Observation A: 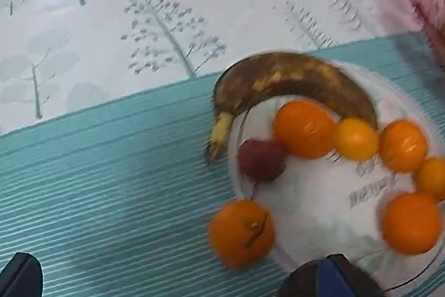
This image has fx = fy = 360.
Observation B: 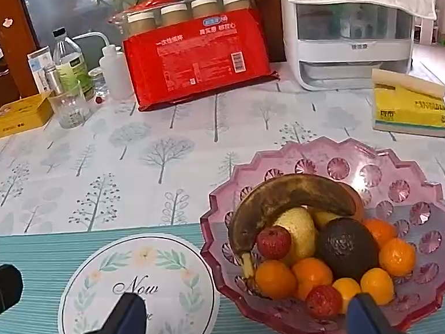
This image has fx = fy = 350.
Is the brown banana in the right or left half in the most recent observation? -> right
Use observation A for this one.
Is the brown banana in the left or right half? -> right
